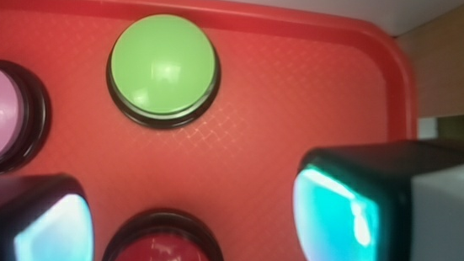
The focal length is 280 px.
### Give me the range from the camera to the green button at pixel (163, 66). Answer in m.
The camera is 0.198 m from the green button at pixel (163, 66).

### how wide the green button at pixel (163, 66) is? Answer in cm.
7.5 cm, roughly.

